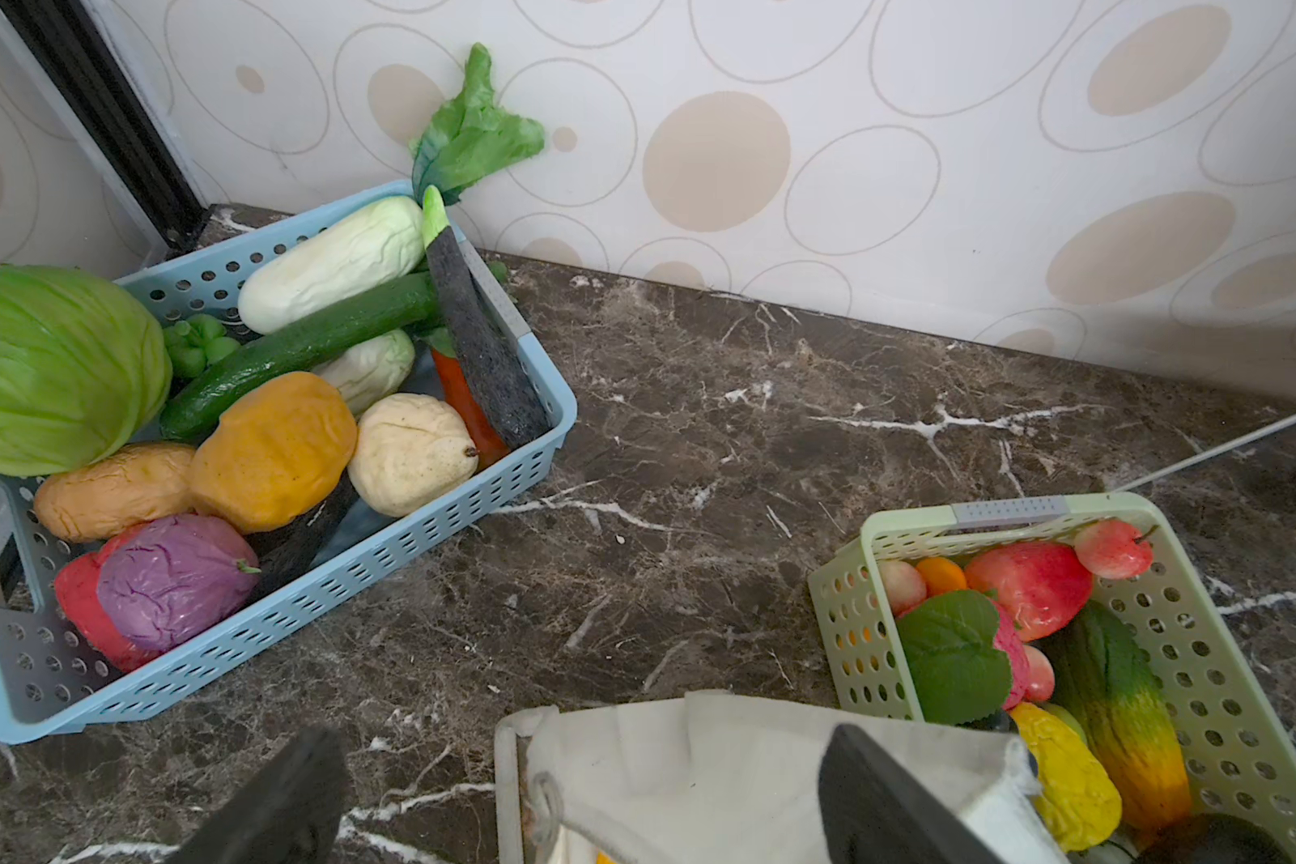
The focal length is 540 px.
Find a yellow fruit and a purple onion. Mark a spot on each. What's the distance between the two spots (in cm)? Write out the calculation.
Yellow fruit: pixel (1079, 804), depth ≈ 27.9 cm
Purple onion: pixel (183, 575), depth ≈ 23.4 cm
Gap in the image plane ≈ 44.5 cm
Depth gap = 27.9 − 23.4 = 4.5 cm
Total distance = √(gap in the image plane² + depth gap²) = √(44.5² + 4.5²) = 44.7 cm
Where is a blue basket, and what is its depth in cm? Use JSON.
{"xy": [43, 683], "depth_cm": 24.7}
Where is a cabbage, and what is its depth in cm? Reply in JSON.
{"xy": [43, 362], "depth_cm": 24.3}
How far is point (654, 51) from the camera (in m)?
0.34
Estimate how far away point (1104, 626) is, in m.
0.34
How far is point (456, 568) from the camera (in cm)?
35.4
